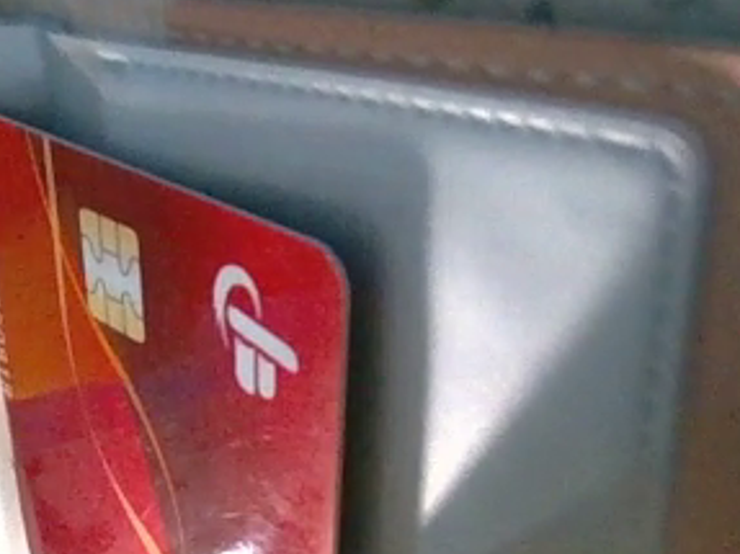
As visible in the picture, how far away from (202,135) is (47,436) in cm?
4.4

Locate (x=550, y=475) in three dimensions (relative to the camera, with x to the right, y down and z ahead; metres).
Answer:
(0.013, 0.014, 0.072)

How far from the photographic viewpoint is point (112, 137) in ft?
0.299

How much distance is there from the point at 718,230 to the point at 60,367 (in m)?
0.068

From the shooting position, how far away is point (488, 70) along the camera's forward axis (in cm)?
6.7

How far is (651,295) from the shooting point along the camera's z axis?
2.49 inches

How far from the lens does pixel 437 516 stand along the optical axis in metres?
0.080

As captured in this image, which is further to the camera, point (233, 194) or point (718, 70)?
point (233, 194)

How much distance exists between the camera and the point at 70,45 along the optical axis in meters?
0.092

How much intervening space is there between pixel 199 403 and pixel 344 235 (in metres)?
0.023

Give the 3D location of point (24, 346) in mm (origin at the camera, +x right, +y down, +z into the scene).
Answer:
(-37, 7, 106)

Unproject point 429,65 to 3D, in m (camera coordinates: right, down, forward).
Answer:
(0.004, -0.014, 0.070)

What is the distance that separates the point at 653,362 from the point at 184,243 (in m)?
0.039

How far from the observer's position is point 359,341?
79mm

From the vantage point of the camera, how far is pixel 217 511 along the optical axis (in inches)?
3.63

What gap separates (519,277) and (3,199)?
0.056m

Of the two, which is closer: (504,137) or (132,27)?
(504,137)

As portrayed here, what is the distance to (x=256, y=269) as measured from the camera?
0.079m

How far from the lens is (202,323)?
8.5cm

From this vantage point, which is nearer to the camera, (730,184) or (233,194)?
(730,184)
